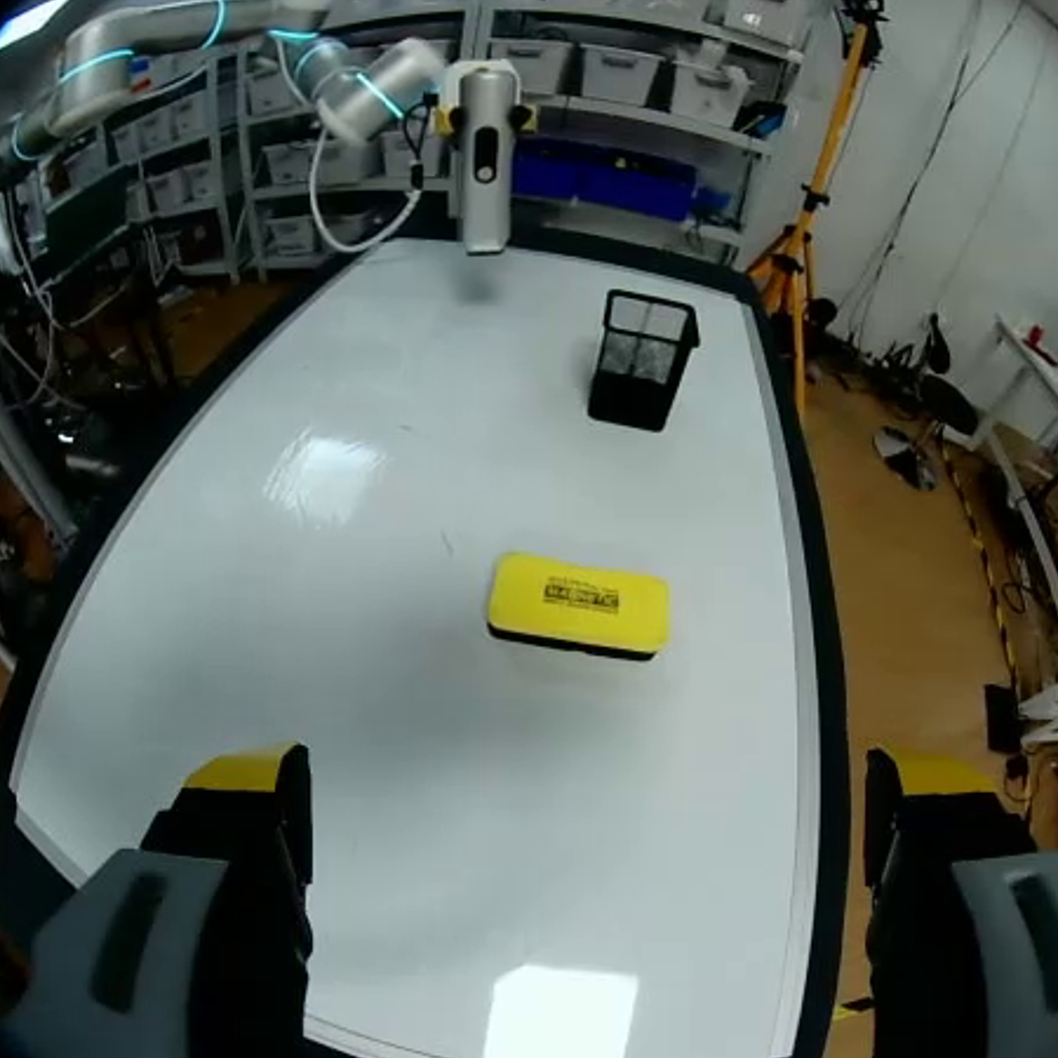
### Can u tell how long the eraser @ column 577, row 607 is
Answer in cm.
The longest visible dimension of the eraser @ column 577, row 607 is 11.1 centimetres.

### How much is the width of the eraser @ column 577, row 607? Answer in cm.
The breadth of the eraser @ column 577, row 607 is about 5.2 centimetres.

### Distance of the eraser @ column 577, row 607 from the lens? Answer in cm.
Relative to the camera, the eraser @ column 577, row 607 sits at a depth of 29.6 centimetres.

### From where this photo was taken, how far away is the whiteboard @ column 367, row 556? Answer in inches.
The estimated depth of the whiteboard @ column 367, row 556 from the camera is 12.7 inches.

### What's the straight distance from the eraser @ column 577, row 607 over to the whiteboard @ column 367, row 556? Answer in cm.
Going straight from the eraser @ column 577, row 607 to the whiteboard @ column 367, row 556 covers 15.2 centimetres.

